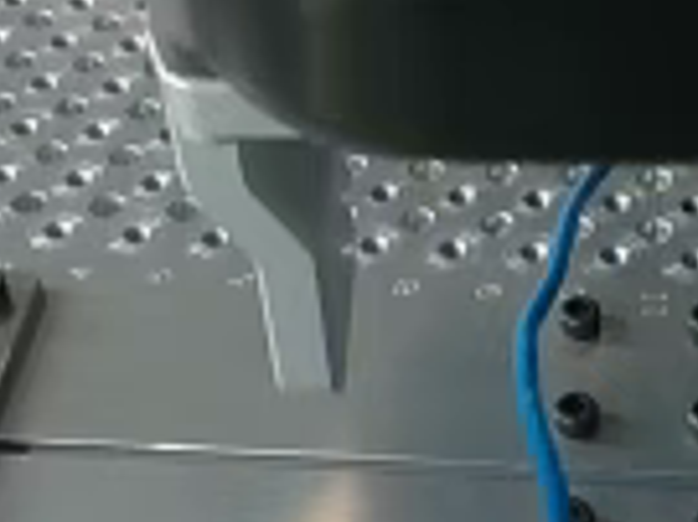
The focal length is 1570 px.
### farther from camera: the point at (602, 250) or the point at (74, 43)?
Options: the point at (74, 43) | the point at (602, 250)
the point at (74, 43)

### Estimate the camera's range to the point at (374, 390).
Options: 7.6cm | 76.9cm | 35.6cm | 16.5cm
35.6cm

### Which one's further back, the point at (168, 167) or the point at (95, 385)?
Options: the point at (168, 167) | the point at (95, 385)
the point at (168, 167)

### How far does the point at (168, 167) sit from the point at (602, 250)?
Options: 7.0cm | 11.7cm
11.7cm

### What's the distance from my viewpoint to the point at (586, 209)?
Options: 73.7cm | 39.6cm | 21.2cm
39.6cm

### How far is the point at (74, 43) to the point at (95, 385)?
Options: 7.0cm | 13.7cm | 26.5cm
13.7cm

